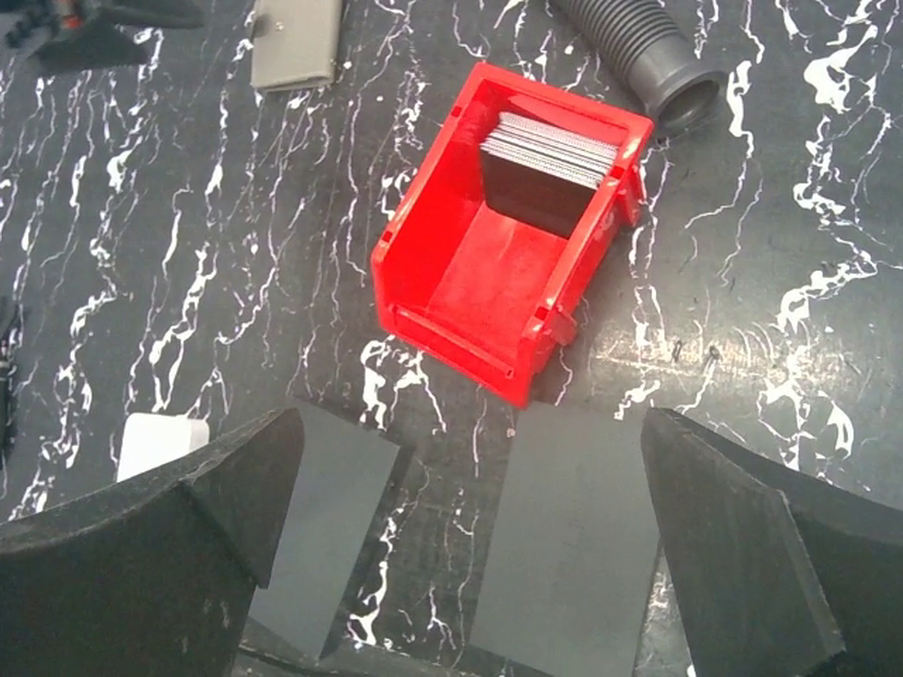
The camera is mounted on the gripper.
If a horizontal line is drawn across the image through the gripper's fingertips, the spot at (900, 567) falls below it.
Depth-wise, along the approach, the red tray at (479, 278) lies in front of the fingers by 9.4 inches.
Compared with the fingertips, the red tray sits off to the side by 0.2 inches right.
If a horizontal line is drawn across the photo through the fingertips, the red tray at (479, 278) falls above it.
